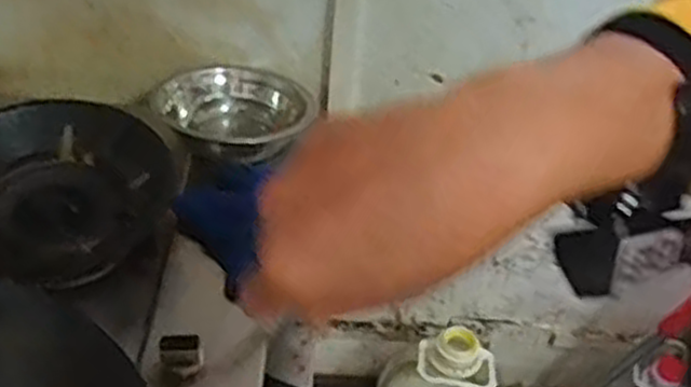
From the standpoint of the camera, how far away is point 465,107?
305 millimetres

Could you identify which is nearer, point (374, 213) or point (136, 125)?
point (374, 213)

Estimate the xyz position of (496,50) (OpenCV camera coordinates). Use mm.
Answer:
(189, -179, 1081)

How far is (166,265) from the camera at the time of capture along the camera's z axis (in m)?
0.968

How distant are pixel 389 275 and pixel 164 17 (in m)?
0.858

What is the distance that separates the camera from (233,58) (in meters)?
1.128

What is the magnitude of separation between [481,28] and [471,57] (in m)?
0.041

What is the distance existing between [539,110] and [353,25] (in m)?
0.812

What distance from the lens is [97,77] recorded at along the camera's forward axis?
3.787 ft

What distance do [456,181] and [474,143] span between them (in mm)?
15

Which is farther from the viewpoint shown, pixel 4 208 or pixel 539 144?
pixel 4 208

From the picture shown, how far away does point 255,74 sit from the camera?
3.690 feet

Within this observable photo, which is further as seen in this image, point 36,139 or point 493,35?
point 493,35

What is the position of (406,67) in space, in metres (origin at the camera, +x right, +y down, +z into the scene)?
(0.078, -0.162, 1.108)

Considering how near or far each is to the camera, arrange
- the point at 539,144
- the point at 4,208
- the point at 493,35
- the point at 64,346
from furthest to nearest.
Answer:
the point at 493,35 > the point at 4,208 > the point at 64,346 > the point at 539,144

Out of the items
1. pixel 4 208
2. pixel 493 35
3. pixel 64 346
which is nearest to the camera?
pixel 64 346

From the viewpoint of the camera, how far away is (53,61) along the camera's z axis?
1137 millimetres

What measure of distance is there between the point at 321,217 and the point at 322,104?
83.3 centimetres

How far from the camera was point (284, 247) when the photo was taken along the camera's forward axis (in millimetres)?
312

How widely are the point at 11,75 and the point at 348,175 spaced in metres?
0.965

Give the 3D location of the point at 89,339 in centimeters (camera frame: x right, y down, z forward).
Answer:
(-20.3, 11.5, 66.6)

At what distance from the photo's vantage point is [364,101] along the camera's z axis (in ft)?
3.738

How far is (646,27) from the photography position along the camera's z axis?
33.0 cm
